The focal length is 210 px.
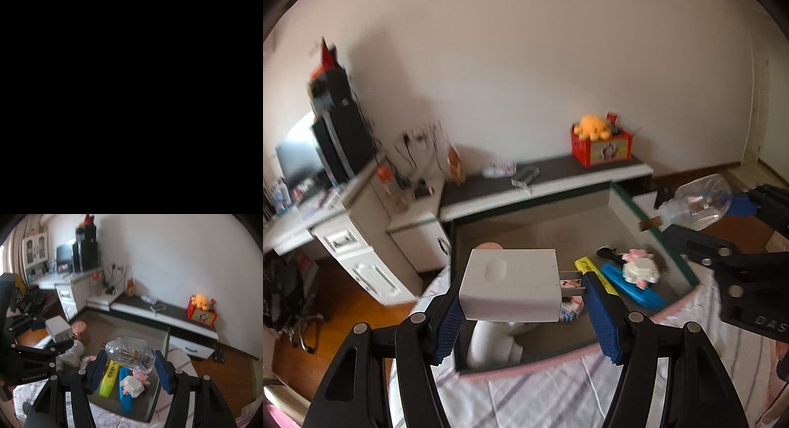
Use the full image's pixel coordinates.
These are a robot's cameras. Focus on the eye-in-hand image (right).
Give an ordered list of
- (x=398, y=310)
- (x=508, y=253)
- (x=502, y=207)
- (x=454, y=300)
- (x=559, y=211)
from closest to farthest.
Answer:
(x=454, y=300), (x=508, y=253), (x=502, y=207), (x=559, y=211), (x=398, y=310)

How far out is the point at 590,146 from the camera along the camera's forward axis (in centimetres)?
104.0

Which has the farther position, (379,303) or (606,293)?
(379,303)

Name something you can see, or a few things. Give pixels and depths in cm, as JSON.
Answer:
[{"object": "white wall charger", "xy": [510, 285], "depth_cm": 9.4}, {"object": "striped bedsheet", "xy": [547, 400], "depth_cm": 15.7}]

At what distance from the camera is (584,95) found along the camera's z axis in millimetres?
1068

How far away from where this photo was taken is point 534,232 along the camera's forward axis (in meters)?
0.349

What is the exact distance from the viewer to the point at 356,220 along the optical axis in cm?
66.8

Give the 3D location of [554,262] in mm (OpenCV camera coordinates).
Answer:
(14, 25, 104)

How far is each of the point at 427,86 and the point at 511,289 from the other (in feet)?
3.773

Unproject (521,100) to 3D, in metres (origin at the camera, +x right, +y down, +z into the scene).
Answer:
(-0.026, -0.611, 1.025)

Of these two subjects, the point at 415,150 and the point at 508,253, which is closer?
the point at 508,253

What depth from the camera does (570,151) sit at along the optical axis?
127.0 cm

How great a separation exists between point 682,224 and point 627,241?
0.200 m

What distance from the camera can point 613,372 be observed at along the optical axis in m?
0.169

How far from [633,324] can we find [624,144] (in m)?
1.215

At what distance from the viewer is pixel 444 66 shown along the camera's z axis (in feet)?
2.702

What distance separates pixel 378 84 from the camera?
76.3 cm

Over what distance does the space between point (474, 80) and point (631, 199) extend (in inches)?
39.18
